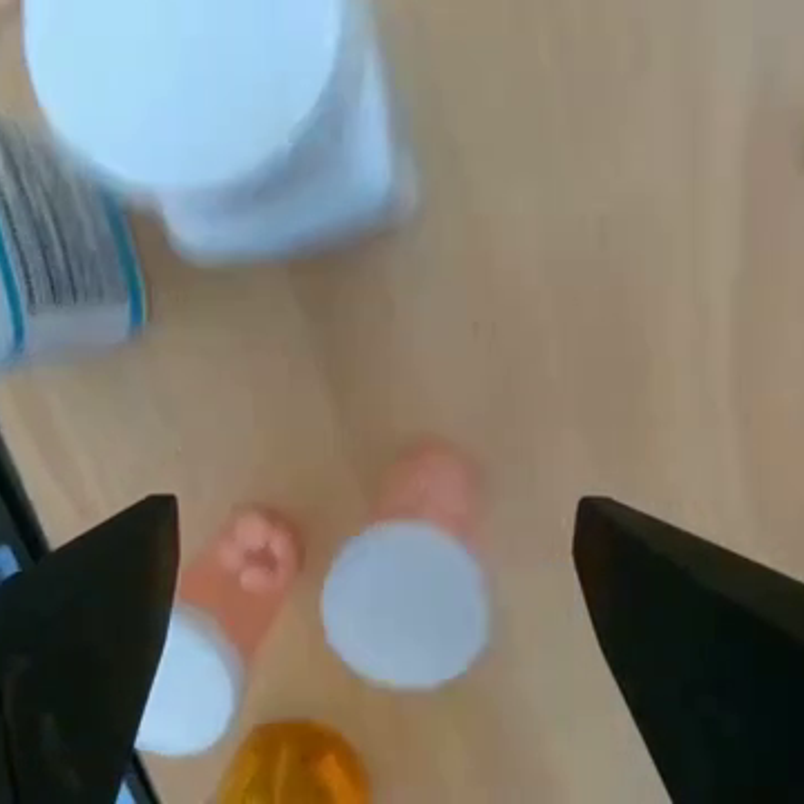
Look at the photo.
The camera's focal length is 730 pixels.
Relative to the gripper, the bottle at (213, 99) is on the left.
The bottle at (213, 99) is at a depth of 8 cm.
